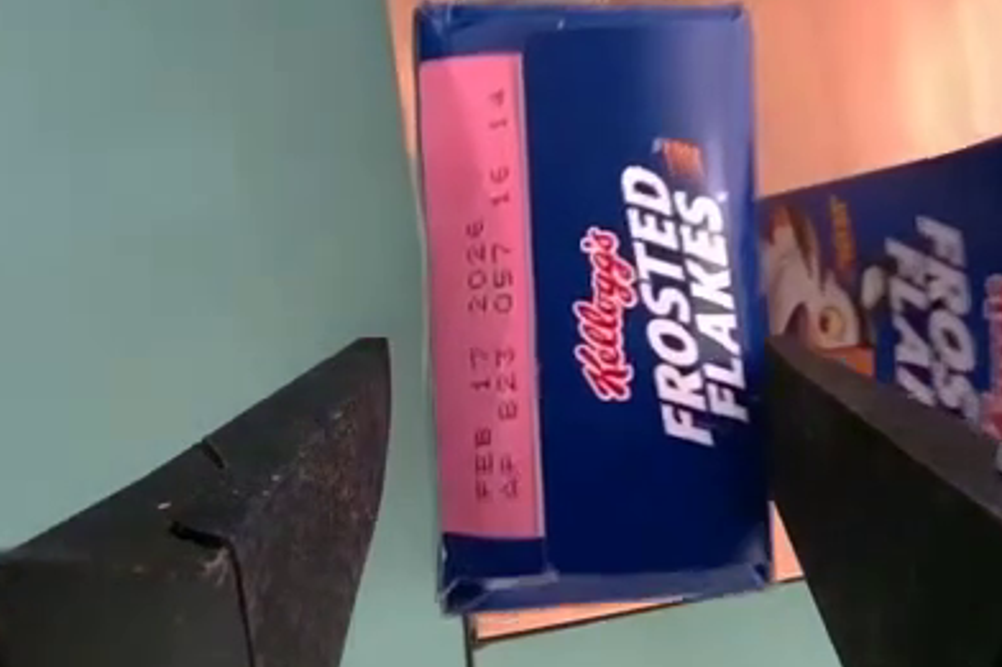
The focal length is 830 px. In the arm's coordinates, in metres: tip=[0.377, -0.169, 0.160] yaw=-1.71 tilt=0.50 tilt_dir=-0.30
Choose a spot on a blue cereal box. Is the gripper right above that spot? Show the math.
Blue cereal box: at (584, 103)
Where the gripper would land: (595, 381)
Offset right in the picture ≈ -0.005 m
Offset up in the picture ≈ 0.033 m
Picture right, in the arm's axes = (cos(yaw), sin(yaw)) = (cos(-1.71), sin(-1.71)) = (-0.139, -0.990)
Picture up, in the arm's axes = (-sin(yaw), cos(yaw)) = (0.990, -0.139)
Move = offset right × picture right + offset up × picture up = -0.005 × (-0.139, -0.990) + 0.033 × (0.990, -0.139) = (0.033, 0.000) m
New position = tip + move = (0.377, -0.169) + (0.033, 0.000) = (0.410, -0.169) m
Length of the move = √(0.033² + 0.000²) = 0.033 m
Lined up (within 0.02 m)? 0.033 ≥ 0.02, so no
